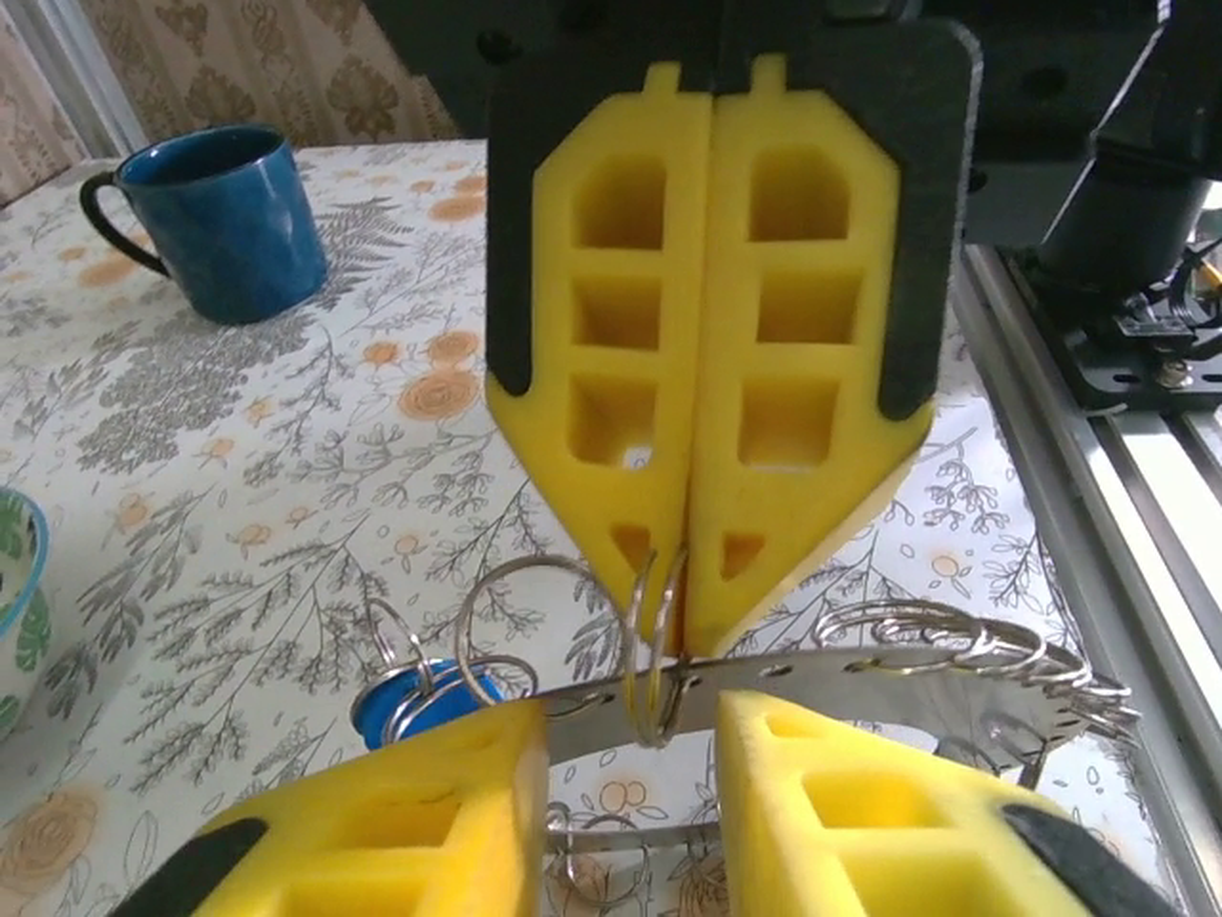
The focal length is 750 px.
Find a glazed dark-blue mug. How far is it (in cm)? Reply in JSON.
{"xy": [239, 232], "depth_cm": 39.4}
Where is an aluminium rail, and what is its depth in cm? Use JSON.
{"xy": [1089, 497], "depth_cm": 28.5}
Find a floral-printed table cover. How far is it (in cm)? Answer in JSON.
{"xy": [287, 497], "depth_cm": 32.0}
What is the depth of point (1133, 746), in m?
0.212
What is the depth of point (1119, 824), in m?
0.198
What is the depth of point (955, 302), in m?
0.387
